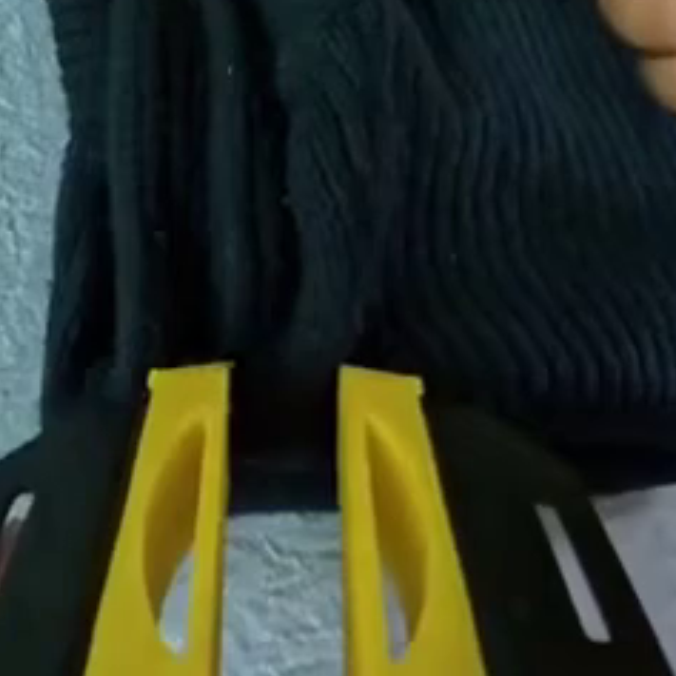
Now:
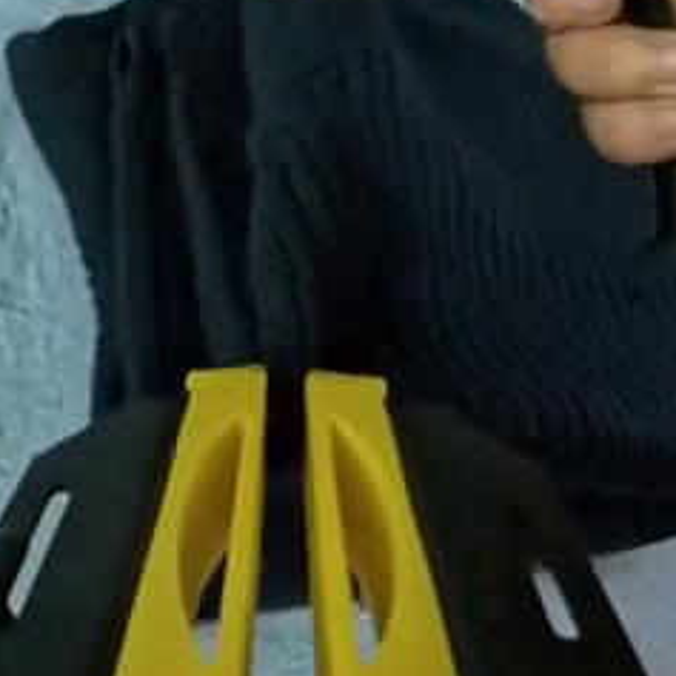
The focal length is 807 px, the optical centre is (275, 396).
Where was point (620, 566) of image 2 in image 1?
[619, 516]
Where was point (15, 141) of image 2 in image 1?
out of view
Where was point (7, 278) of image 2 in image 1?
out of view
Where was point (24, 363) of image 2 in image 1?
out of view
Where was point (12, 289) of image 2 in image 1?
out of view
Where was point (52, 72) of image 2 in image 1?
out of view
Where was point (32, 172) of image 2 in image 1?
out of view
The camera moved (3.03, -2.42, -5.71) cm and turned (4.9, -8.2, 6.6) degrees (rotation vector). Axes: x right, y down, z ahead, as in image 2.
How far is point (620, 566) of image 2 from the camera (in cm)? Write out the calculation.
Match in image 1: (619, 516)
Lens distortion: too large to triangulate
Depth ~ 32.7 cm
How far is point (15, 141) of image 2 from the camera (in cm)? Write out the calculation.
Match in image 1: out of view, so can't triangulate
Depth ~ 31.3 cm
